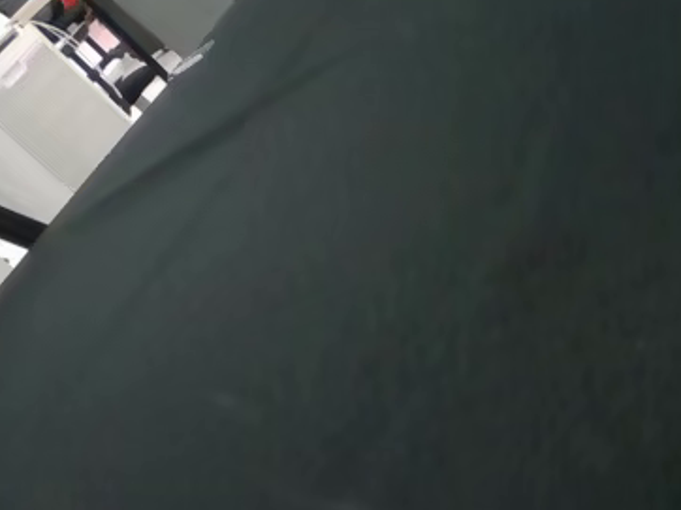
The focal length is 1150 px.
### From where this photo was taken, how far away is pixel column 251, row 448?
A: 51 cm
B: 29 cm
C: 16 cm
D: 9 cm
B: 29 cm

### i need the depth for pixel column 81, row 85
A: 270 cm
B: 93 cm
C: 462 cm
D: 158 cm
A: 270 cm

### how far is it pixel column 335, row 34 to pixel column 251, row 448
A: 30 cm
B: 61 cm
A: 30 cm

### Who is nearer to the camera, pixel column 155, row 143 or pixel column 4, row 424?
A: pixel column 155, row 143
B: pixel column 4, row 424
B: pixel column 4, row 424

### Could you figure out which of pixel column 170, row 206 and pixel column 200, row 437 is farther away?
A: pixel column 200, row 437
B: pixel column 170, row 206
B: pixel column 170, row 206

### So how far is pixel column 170, row 206 from pixel column 4, row 424?
A: 12 cm
B: 7 cm
A: 12 cm

### Can you measure pixel column 81, row 85 to pixel column 200, row 437?
A: 148 cm
B: 249 cm
C: 420 cm
B: 249 cm

